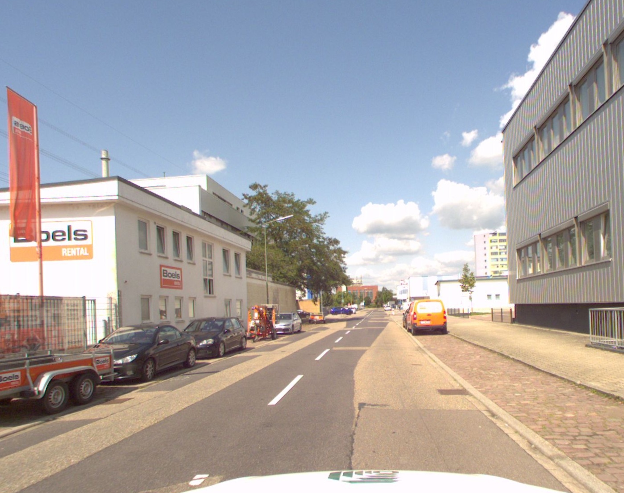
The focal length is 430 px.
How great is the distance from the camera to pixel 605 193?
13190 mm

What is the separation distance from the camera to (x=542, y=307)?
19.1m

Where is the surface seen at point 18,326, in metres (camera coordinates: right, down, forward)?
(-7.83, 2.20, 12.43)

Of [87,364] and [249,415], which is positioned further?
[87,364]

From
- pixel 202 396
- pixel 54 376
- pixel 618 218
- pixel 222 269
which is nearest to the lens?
pixel 54 376

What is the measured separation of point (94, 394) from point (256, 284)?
25410mm

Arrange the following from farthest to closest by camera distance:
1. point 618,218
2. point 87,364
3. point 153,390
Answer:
point 618,218
point 153,390
point 87,364

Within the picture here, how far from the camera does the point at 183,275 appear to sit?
2158 centimetres

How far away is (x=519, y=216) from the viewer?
71.8 feet

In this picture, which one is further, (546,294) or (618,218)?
(546,294)

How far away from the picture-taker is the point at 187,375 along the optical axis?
1216 cm

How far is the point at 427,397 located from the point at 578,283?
36.0ft

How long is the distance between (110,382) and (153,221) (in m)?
11.3

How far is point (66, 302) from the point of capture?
14.1 meters

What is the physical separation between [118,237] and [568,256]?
55.9 ft

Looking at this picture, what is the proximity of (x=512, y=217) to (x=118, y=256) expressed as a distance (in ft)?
62.8

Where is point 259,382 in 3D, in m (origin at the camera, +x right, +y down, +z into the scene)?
(-1.16, 3.03, 9.63)

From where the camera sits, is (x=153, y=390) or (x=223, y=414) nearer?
(x=223, y=414)

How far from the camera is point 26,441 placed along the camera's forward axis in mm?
6369

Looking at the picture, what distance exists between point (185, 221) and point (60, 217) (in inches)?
216

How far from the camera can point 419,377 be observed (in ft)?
30.8

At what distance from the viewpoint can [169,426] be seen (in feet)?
20.7

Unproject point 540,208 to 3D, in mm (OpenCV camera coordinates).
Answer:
(10238, -1699, 18820)
